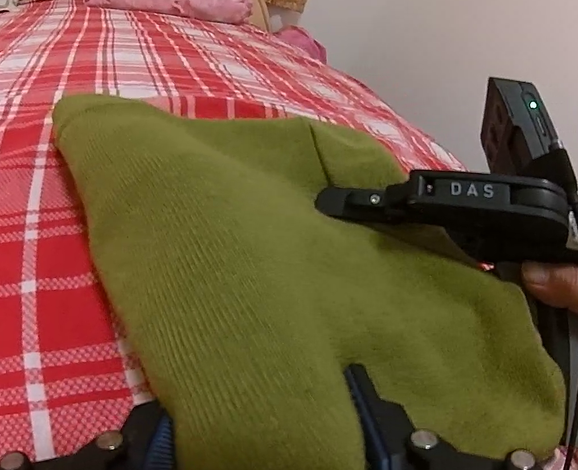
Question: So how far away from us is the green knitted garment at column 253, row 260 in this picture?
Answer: 4.4 inches

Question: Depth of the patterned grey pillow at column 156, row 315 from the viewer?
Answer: not in frame

